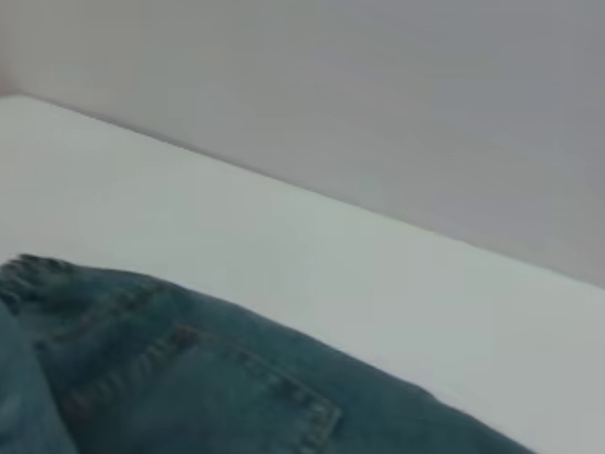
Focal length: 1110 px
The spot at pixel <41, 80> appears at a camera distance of 34 in.
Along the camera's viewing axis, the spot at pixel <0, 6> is 34 in out.
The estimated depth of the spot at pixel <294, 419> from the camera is 18 in.
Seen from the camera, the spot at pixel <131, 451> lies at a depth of 18 in.
